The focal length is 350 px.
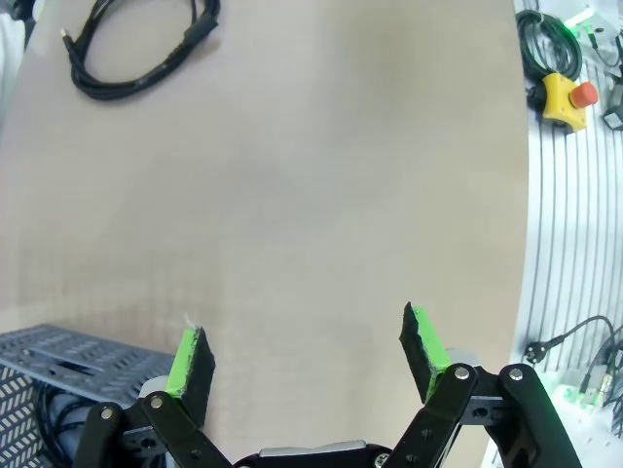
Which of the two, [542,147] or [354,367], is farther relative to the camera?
[542,147]

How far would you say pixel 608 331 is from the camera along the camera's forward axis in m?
0.48

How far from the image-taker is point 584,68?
1.553ft

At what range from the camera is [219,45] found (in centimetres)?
30.1

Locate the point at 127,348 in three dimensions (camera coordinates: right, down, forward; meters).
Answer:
(-0.172, 0.101, 0.285)

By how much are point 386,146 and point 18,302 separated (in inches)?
16.65

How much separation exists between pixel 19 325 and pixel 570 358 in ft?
2.66

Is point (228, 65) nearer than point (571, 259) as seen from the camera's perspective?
Yes

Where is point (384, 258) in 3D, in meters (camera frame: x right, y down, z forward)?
(0.064, 0.017, 0.312)

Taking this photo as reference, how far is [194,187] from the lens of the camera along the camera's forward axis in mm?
301

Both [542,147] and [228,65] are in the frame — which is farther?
[542,147]

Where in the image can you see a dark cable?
(54, 425)

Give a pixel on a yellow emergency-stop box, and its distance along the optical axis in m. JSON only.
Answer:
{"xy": [566, 98], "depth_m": 0.417}

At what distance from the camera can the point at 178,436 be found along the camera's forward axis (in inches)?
3.04

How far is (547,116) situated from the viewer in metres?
0.45

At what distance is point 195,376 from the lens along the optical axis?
10.9 cm

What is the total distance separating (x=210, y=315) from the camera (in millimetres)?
303

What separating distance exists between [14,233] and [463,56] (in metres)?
0.52

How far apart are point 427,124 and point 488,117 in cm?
7.2
